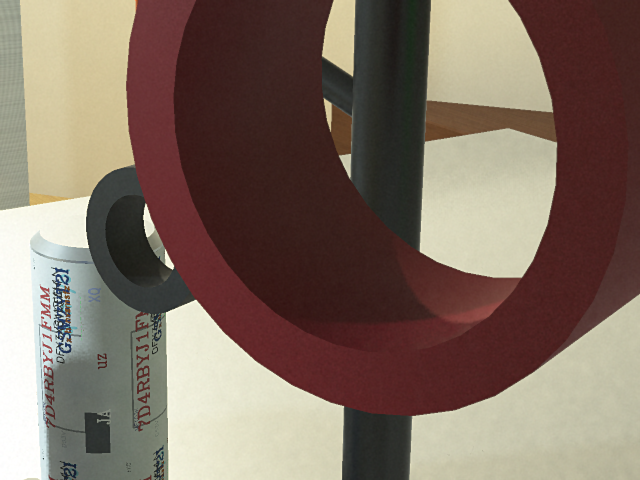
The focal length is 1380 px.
1. Can you see whether pixel (109, 442) or pixel (564, 199) is farther from the camera?
Pixel (109, 442).
2. Find out if pixel (551, 145) is farther than 20 inches from the camera
Return a boolean.
True
3. Which of these is closer to the viewer: pixel (227, 236) or pixel (432, 51)?
Pixel (227, 236).
4. Estimate the distance between the camera and pixel (31, 460). A rough figure will do. Say it as you would aloud.
Twenty-five inches.
5. How far does pixel (408, 427) lie from the point of view of this shot? A rough figure will do. Say it as you would aloud.
Sixteen inches.
6. what's the real distance pixel (432, 51) to pixel (227, 236)
A rough figure will do. Say it as you would aloud.
One hundred sixteen inches.
